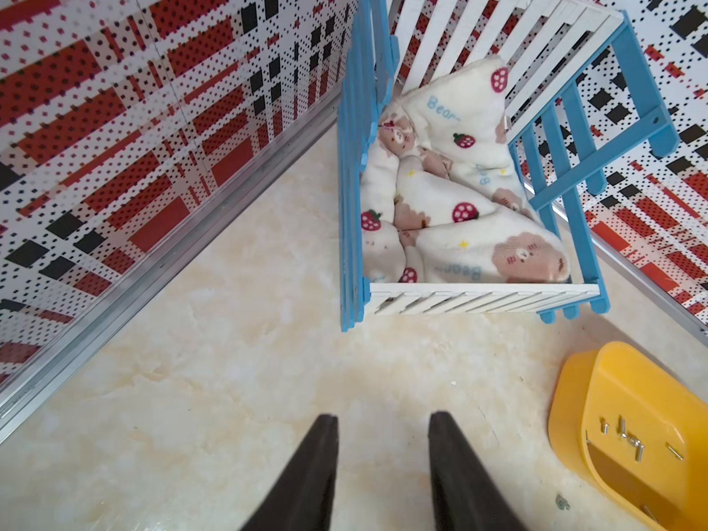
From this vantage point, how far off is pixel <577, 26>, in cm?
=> Maybe 30.3cm.
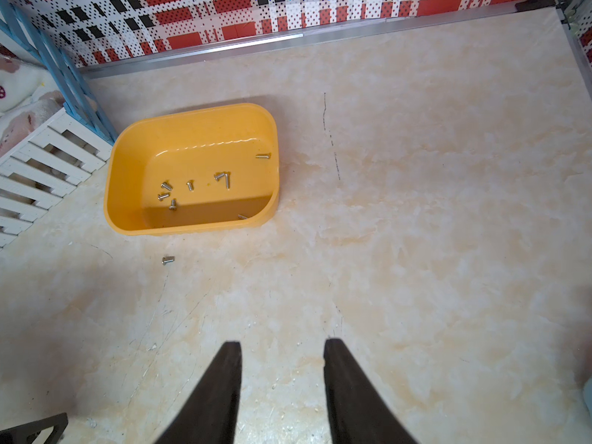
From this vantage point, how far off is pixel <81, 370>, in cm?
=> Maybe 33.4cm.
